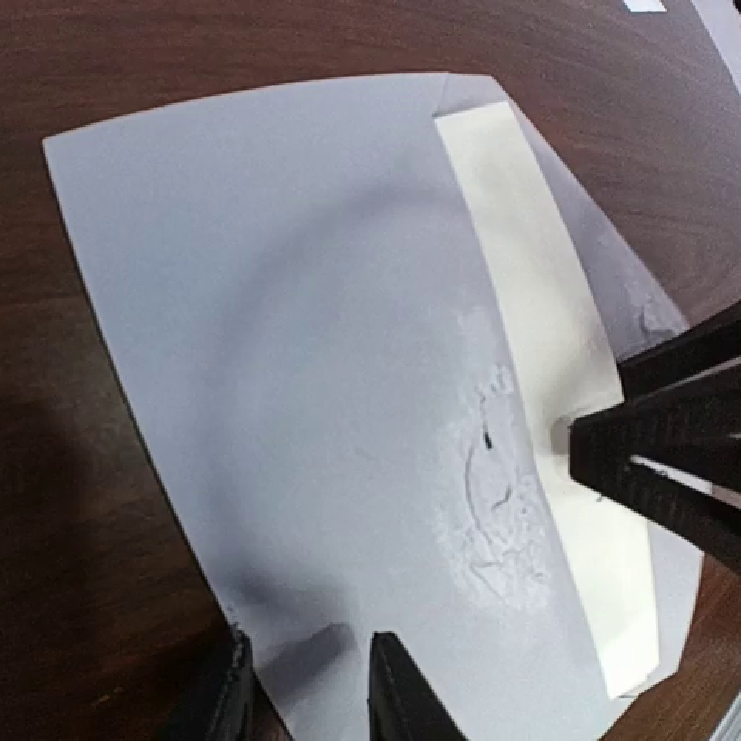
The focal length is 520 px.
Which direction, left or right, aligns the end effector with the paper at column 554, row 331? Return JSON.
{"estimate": "right"}
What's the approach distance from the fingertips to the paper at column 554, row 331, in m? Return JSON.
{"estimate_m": 0.073}
